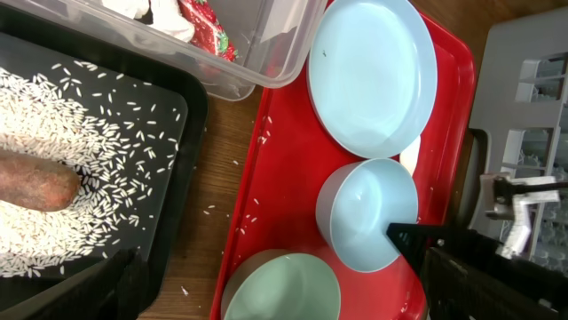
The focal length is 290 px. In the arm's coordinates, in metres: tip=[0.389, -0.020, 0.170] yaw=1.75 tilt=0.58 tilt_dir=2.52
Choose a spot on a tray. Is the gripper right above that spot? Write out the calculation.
Tray: pixel (32, 50)
Going straight down, the gripper lands at: (195, 185)
Offset right in the picture ≈ -0.111 m
Offset up in the picture ≈ 0.101 m
Picture right, in the arm's axes = (cos(yaw), sin(yaw)) = (cos(1.75), sin(1.75)) = (-0.178, 0.984)
Picture up, in the arm's axes = (-sin(yaw), cos(yaw)) = (-0.984, -0.178)
Move = offset right · picture right + offset up · picture up = -0.111 · (-0.178, 0.984) + 0.101 · (-0.984, -0.178) = (-0.080, -0.127) m
Target = tip + move = (0.389, -0.020) + (-0.080, -0.127) = (0.309, -0.147) m
Distance to move = √((-0.080)² + (-0.127)²) = 0.150 m
Lined up (within 0.02 m)? 0.150 ≥ 0.02, so no
